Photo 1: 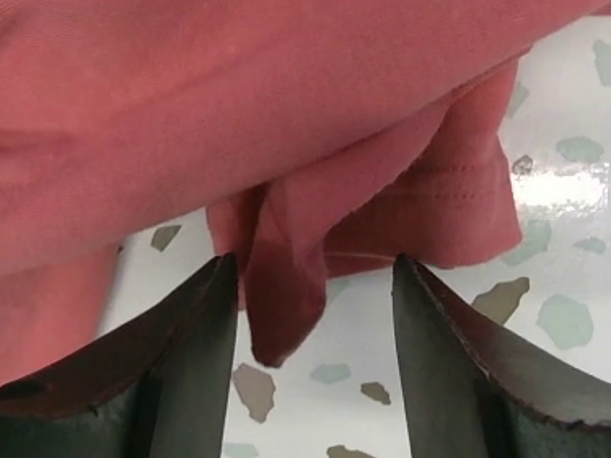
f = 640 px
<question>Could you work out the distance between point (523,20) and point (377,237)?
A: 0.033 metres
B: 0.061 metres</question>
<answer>B</answer>
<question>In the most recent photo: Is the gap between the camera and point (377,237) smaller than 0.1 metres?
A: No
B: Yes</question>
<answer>A</answer>
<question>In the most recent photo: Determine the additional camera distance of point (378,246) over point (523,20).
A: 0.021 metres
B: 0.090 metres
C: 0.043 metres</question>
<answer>C</answer>
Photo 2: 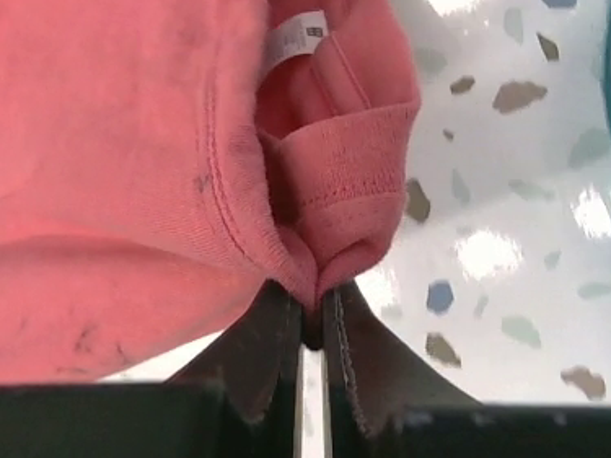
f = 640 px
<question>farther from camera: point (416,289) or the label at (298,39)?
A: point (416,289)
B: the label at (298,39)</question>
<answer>A</answer>
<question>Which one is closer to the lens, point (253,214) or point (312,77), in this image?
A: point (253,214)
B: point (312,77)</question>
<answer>A</answer>
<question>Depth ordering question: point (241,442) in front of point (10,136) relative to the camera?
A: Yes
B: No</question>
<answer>A</answer>
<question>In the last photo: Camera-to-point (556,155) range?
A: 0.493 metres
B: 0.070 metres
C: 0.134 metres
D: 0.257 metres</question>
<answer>D</answer>
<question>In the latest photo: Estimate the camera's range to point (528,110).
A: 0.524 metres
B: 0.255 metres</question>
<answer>B</answer>
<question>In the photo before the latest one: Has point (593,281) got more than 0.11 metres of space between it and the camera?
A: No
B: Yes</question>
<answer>B</answer>
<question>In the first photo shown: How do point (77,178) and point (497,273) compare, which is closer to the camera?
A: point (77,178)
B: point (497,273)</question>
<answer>A</answer>
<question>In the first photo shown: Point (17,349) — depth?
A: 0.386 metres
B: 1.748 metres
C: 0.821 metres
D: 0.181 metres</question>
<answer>D</answer>
